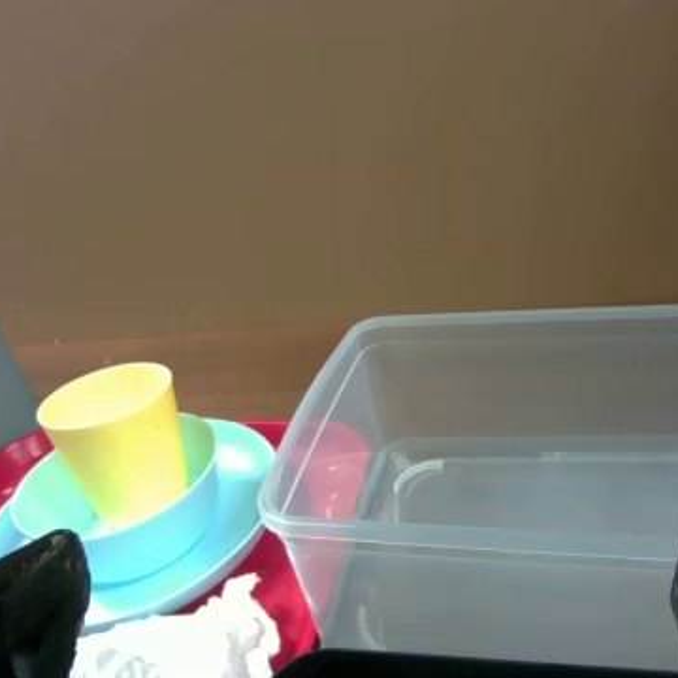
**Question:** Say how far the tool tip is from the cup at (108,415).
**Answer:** 12.0 in

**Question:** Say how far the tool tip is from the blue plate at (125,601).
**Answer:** 11.2 in

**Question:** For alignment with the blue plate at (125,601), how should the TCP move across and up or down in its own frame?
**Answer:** left 5.4 in, then down 7.5 in

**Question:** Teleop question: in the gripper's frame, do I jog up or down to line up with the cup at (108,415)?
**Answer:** down

